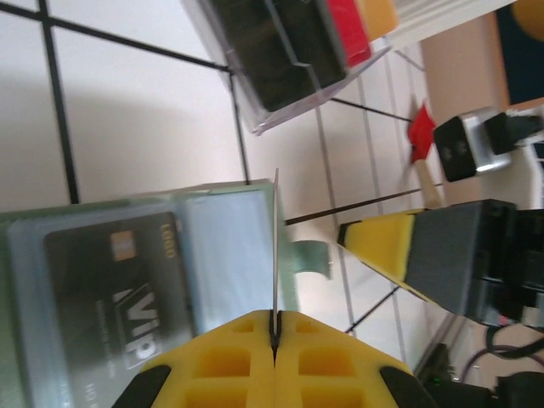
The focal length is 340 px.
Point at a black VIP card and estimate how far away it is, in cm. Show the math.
Position in the image: (117, 280)
Opposite edges: (59, 323), (188, 300)
Apparent size = sqrt((188 - 59)^2 + (323 - 300)^2) = 131 px
True size ≈ 5.2 cm
Depth = focal length * true size / apparent size = 340 * 5.2 / 131 = 13.5 cm
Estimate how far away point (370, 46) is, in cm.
22.5
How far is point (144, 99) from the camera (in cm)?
15.9
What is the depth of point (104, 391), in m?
0.122
